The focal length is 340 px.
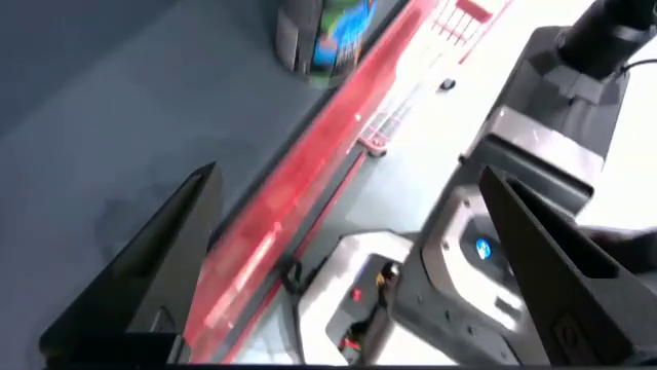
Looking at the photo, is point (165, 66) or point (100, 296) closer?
point (100, 296)

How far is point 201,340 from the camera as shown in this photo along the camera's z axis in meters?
0.21

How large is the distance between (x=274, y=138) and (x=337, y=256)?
0.83 m

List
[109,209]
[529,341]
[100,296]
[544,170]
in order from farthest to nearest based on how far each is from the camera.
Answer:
[544,170], [529,341], [109,209], [100,296]

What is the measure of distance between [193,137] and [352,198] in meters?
1.07

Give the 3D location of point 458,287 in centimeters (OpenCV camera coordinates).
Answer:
(13.2, 9.8, 34.2)

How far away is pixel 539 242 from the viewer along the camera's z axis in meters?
0.09

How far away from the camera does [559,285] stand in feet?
0.28

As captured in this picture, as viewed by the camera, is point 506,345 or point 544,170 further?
point 544,170

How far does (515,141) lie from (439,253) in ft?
0.59

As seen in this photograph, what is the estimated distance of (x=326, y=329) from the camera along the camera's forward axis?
0.93 metres

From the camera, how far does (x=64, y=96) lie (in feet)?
0.71

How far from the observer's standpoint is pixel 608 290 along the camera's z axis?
0.250 feet

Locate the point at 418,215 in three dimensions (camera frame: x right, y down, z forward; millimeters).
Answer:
(350, 95, 1309)

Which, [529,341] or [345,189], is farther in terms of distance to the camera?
[345,189]

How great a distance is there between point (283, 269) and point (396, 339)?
73.8cm

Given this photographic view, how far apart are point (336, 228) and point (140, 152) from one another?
1.02 metres

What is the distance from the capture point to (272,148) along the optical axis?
0.766ft

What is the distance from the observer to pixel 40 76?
21.9 centimetres

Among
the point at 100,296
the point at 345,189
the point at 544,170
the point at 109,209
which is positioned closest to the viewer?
the point at 100,296

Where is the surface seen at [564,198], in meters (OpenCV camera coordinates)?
(0.287, 0.010, 0.408)

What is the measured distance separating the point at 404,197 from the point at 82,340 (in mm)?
1330

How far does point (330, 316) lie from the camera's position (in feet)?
3.09
